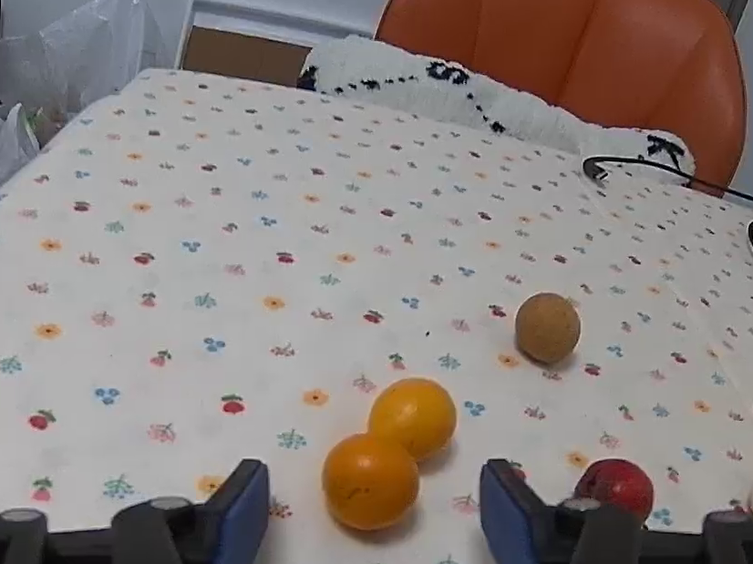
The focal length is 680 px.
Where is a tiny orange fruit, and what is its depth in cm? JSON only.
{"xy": [367, 476], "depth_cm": 16.5}
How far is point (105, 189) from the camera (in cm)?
27.7
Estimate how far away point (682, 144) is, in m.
0.74
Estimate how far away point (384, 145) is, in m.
0.39
